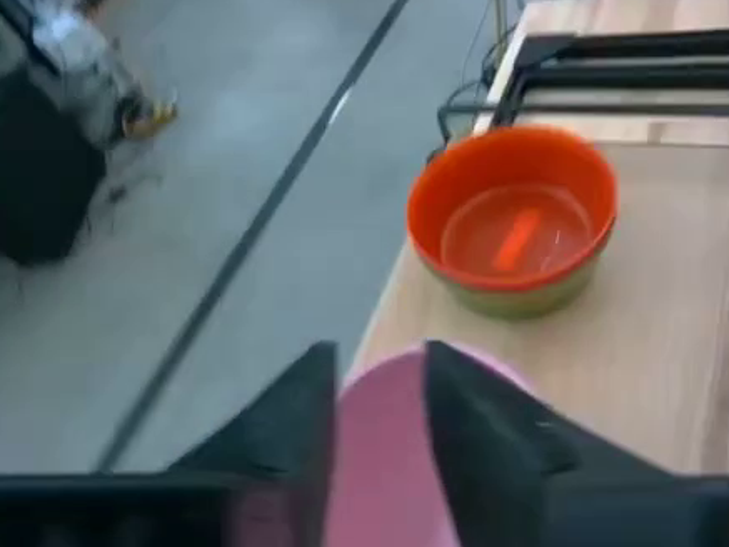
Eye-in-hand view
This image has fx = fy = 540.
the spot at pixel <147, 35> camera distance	321 centimeters
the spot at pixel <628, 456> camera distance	6 centimeters
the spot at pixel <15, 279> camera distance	224 centimeters
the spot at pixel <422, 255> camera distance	32 centimeters
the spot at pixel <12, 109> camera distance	202 centimeters
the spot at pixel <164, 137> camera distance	250 centimeters
